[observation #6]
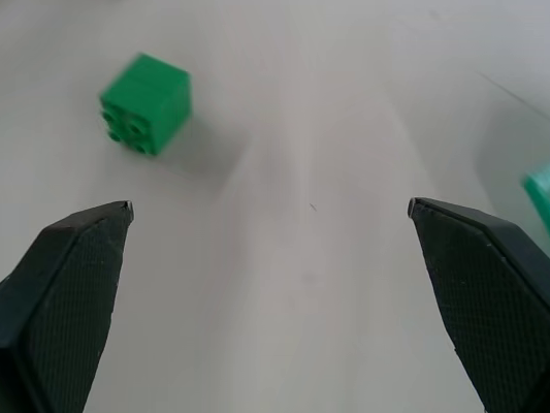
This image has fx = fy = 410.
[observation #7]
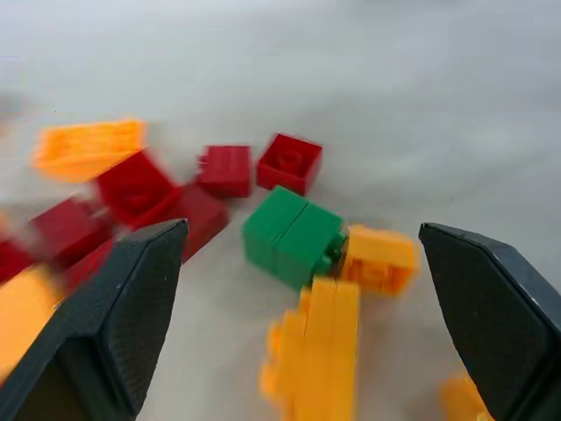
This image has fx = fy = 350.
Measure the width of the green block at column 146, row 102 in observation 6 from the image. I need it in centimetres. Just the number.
4.1

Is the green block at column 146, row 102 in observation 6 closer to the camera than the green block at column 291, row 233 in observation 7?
No.

